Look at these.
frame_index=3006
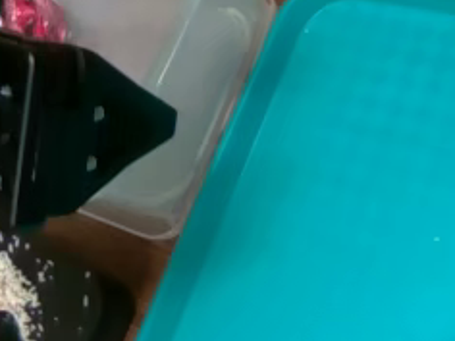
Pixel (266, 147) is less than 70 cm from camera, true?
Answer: Yes.
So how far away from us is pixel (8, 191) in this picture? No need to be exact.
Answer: 23 cm.
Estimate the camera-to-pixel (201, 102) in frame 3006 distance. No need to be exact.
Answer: 41 cm.
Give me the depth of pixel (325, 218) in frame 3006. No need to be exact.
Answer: 37 cm.
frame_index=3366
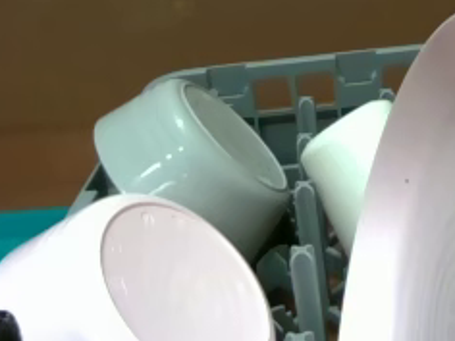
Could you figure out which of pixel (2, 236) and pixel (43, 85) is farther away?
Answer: Pixel (43, 85).
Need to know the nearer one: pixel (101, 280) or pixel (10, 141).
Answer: Pixel (101, 280).
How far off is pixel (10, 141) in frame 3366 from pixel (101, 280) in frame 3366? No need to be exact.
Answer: 49 cm.
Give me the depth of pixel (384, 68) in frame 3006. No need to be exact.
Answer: 38 cm.
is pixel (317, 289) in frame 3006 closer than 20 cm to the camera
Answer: No.
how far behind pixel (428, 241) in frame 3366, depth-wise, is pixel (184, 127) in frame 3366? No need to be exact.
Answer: 7 cm.
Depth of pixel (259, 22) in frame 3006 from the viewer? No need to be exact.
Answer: 43 cm.
